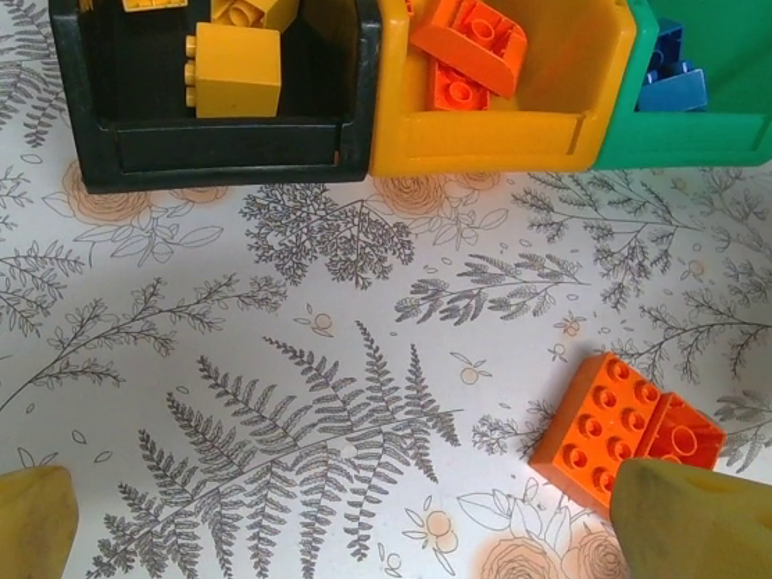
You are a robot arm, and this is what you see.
<question>If one arm comes in from the left edge of the photo and another from the right, which arm is nearer to the black bin at pixel (140, 139), left or right?</question>
<answer>left</answer>
<question>Which side of the frame, right or left, would you cut away to lose the blue lego at pixel (675, 88) while keeping the red-orange lego at pixel (468, 35)?</question>
<answer>right</answer>
<question>Once the photo is flipped left to right, which side of the frame holds the black bin at pixel (140, 139), left or right?</question>
<answer>right</answer>
<question>In the camera's view, which way would the red-orange lego at pixel (468, 35) need to slide to line up with the blue lego at pixel (675, 88): left or right?</question>
<answer>right</answer>
<question>Pulling the orange-yellow bin at pixel (569, 7) to centre it in the picture: is the leading edge its right or left side?</question>
<answer>left</answer>
